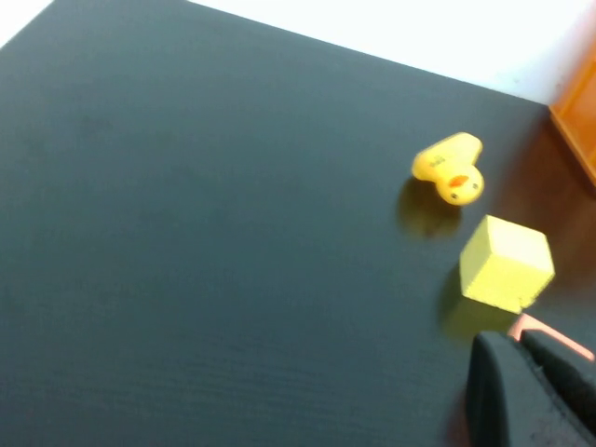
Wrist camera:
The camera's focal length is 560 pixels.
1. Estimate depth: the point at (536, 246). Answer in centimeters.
31.6 centimeters
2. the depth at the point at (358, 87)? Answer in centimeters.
49.8 centimeters
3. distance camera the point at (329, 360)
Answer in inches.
10.3 inches
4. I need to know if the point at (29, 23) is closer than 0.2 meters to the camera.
no
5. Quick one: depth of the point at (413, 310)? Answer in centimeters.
30.3 centimeters
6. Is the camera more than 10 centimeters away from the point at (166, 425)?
yes
